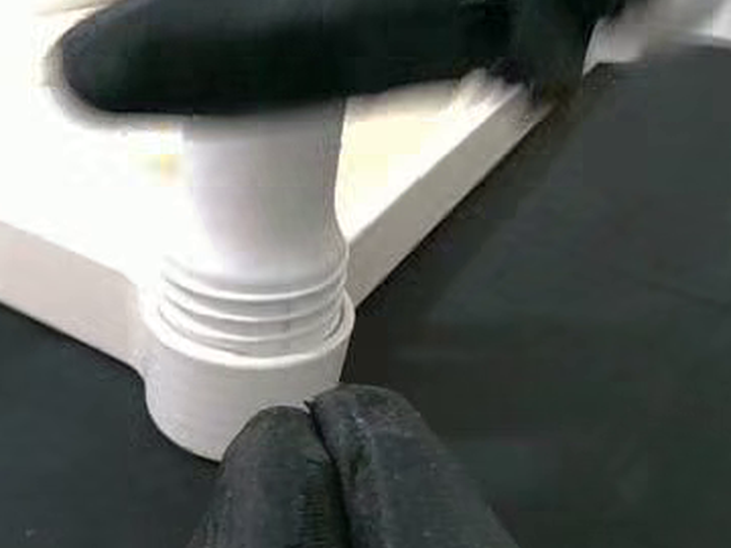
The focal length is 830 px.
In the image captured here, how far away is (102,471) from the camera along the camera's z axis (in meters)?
0.203

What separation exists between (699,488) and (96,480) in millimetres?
166

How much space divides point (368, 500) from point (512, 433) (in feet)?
0.603

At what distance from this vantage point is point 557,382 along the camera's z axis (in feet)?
0.888

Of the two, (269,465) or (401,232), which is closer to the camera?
(269,465)

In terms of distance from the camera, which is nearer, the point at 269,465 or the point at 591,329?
the point at 269,465

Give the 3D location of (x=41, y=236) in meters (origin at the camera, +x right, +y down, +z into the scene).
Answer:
(-0.092, -0.011, 0.226)

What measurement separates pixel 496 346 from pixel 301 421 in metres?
0.204

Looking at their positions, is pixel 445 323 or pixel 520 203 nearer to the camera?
pixel 445 323

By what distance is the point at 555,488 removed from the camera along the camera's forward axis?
0.749ft

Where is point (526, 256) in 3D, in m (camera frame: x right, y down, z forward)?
(0.064, -0.006, 0.341)

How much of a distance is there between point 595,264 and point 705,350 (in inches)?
2.32

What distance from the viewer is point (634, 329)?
1.008ft

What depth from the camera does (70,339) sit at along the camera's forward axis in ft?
0.848

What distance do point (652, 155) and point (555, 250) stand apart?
14.6 cm

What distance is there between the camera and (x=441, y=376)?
10.36 inches

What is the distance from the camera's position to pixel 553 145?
45.4 cm

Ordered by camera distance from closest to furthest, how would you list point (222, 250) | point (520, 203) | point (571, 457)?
point (222, 250)
point (571, 457)
point (520, 203)

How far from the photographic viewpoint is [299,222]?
0.587ft

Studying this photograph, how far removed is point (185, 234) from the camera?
18.2 cm

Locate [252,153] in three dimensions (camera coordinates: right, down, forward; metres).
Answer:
(-0.022, -0.023, 0.161)

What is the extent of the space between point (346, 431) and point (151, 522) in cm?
12.9

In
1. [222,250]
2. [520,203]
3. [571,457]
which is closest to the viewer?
[222,250]
